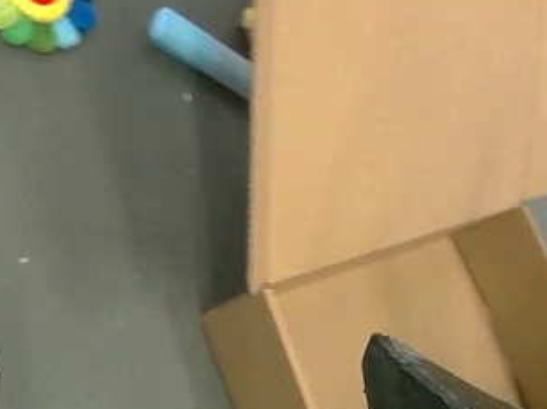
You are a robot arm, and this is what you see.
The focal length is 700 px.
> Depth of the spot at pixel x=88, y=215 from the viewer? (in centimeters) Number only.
36.8
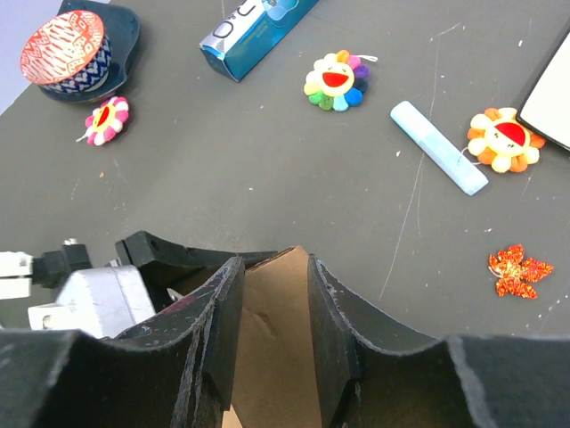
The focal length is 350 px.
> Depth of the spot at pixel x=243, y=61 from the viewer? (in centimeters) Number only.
42.2
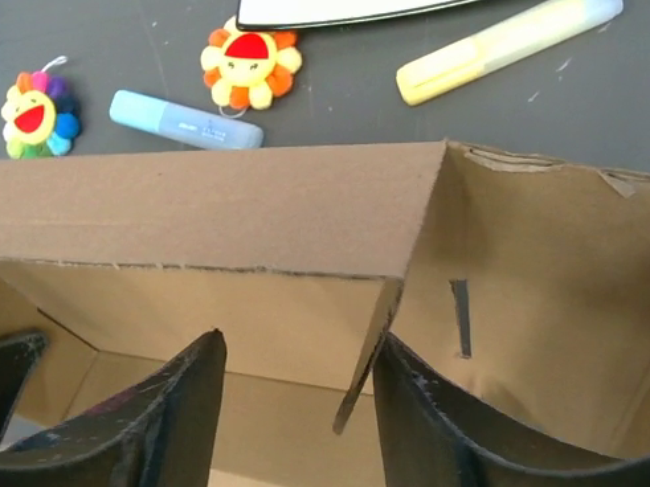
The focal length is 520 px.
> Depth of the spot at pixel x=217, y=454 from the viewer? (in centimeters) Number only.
31.1
